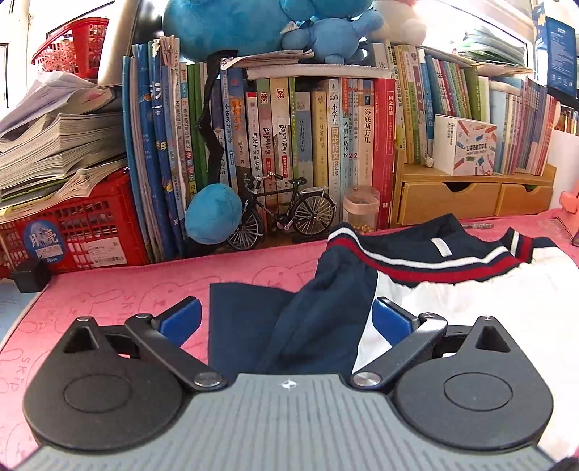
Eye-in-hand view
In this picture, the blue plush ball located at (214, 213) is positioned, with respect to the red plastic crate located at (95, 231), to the right.
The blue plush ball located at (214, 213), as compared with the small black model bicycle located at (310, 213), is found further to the left in the image.
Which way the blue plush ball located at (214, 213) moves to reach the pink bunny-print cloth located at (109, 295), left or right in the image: left.
